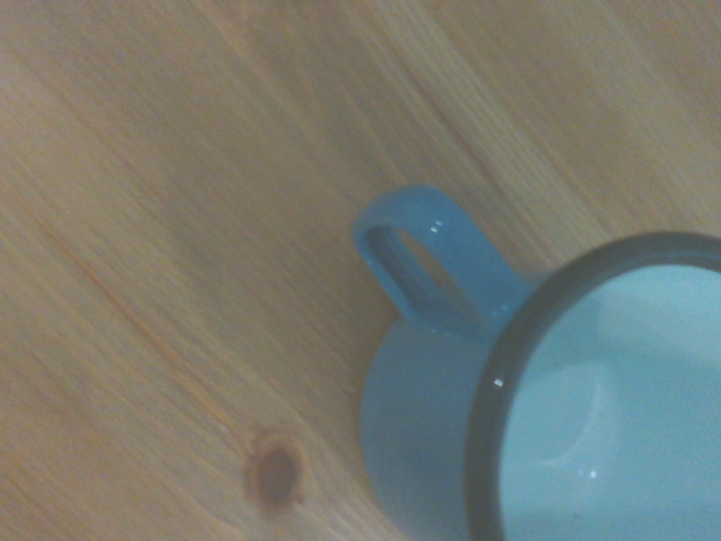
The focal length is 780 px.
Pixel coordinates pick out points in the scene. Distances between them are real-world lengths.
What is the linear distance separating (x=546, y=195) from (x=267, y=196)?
0.277 ft

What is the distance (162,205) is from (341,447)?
8.0 centimetres

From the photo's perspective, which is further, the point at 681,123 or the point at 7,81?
the point at 681,123

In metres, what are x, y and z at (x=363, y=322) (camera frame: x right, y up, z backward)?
(0.001, -0.014, -0.214)

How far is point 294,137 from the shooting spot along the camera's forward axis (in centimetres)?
21.1

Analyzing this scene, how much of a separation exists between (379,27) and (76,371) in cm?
12.3

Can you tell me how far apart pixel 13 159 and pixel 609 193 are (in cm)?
16.8

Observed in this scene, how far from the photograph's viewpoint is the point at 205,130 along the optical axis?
203 mm

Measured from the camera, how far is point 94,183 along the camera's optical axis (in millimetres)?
194

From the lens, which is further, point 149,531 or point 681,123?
point 681,123

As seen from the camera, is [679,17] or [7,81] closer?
[7,81]

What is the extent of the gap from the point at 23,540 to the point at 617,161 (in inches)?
7.67

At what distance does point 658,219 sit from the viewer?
245 mm

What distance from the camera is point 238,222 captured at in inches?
8.06

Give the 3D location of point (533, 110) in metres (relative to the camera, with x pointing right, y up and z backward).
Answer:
(0.051, 0.048, -0.234)

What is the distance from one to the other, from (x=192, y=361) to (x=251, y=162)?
2.14 inches

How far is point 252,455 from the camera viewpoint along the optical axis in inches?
8.01

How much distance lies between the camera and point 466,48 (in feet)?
0.747

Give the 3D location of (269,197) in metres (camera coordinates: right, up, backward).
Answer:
(-0.024, 0.019, -0.208)

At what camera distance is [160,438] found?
19.6 centimetres

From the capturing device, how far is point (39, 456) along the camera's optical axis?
0.187 metres
